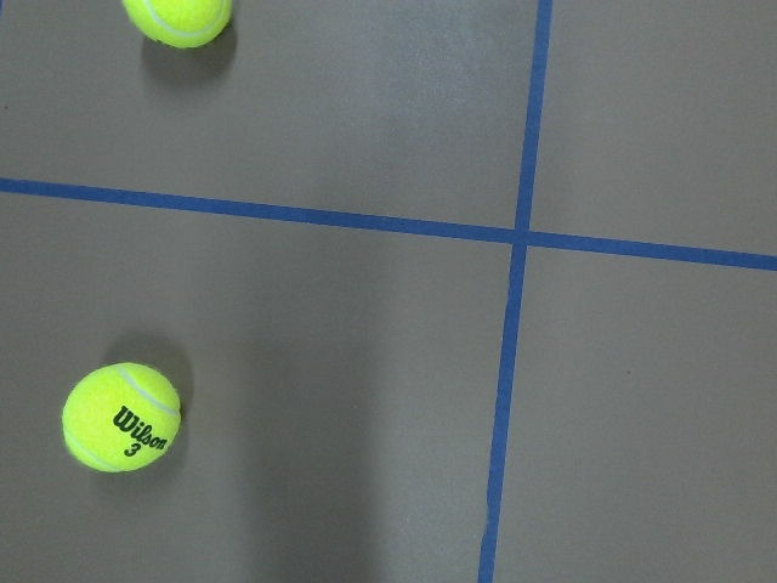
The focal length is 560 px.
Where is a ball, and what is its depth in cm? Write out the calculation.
Location: (123, 409)
Edge pixels: (121, 363), (121, 470)
Apparent span = 470 - 363 = 107 px
True span ≈ 6.5 cm
Depth = focal length × true span / apparent span = 560 × 6.5 / 107 = 34.0 cm
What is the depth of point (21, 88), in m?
0.411
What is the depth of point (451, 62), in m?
0.397
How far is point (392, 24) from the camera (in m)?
0.400
